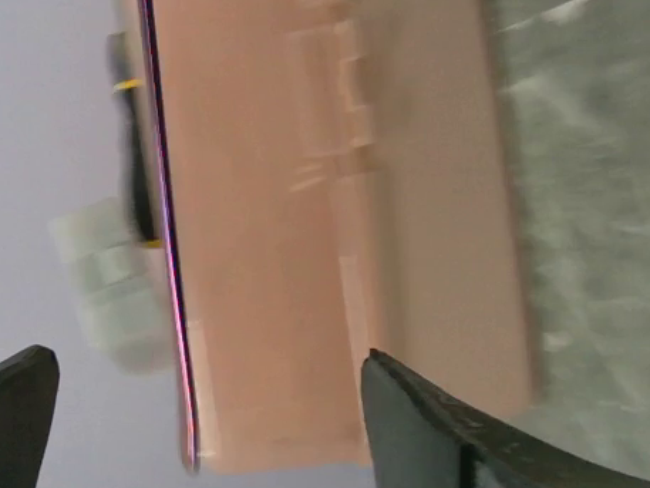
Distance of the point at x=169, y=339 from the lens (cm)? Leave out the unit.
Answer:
34.5
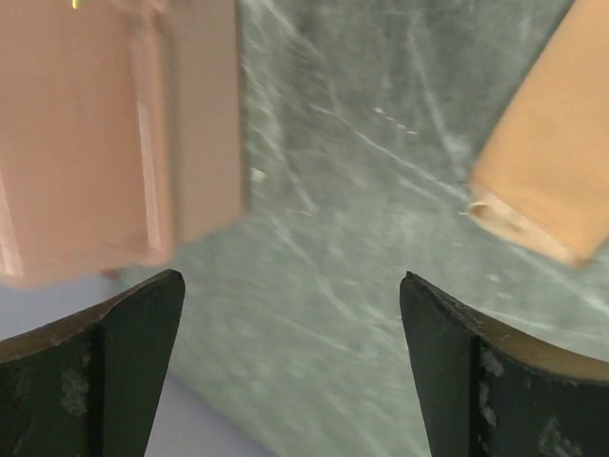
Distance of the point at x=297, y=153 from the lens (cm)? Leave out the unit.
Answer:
35.6
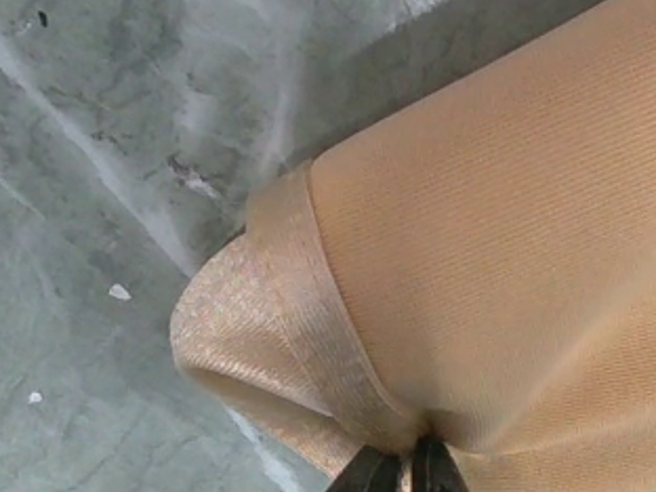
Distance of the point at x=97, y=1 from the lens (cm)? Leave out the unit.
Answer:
10.8
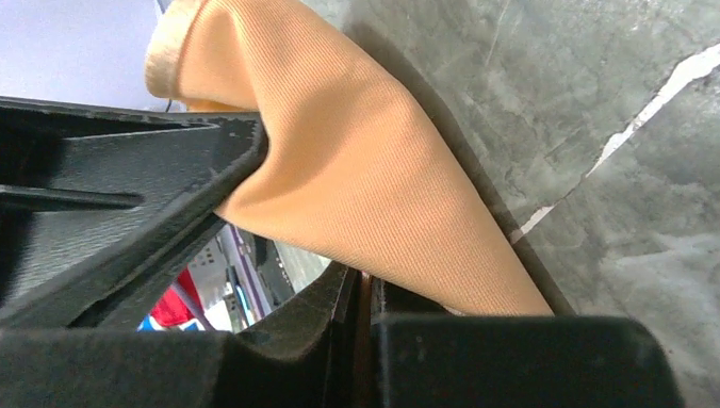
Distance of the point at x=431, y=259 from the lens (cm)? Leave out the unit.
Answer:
9.8
